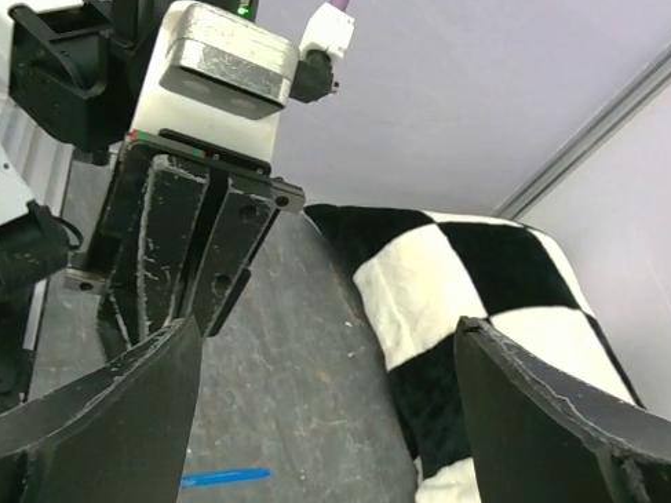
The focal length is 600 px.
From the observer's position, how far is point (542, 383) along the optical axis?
98mm

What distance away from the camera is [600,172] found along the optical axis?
924 mm

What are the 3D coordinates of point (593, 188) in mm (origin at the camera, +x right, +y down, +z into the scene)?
(402, -99, 929)

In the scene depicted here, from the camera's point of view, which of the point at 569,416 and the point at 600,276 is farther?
the point at 600,276

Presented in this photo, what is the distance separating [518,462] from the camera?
9.9 centimetres

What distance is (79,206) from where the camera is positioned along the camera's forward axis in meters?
0.73

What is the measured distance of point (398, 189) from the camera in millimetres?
1007

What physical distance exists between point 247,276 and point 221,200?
0.166 feet

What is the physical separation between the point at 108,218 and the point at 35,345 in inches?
17.13

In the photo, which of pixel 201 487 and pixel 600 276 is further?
pixel 600 276

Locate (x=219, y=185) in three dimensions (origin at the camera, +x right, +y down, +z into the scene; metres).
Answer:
(-0.047, -0.027, 0.242)

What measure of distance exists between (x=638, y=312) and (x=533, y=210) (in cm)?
26.9

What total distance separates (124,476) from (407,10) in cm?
74.4

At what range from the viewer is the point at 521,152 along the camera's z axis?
38.03 inches

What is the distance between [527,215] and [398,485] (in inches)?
21.49

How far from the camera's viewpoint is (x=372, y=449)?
28.41 inches

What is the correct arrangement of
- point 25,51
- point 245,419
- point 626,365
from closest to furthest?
point 25,51
point 245,419
point 626,365

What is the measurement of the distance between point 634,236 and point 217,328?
0.75 metres

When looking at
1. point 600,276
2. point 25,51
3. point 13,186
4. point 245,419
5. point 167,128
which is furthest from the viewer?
point 600,276

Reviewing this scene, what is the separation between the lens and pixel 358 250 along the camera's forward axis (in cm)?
80.7

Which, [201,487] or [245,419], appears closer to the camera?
[201,487]

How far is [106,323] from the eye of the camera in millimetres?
270

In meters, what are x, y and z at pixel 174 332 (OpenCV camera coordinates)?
(-0.035, 0.018, 0.129)
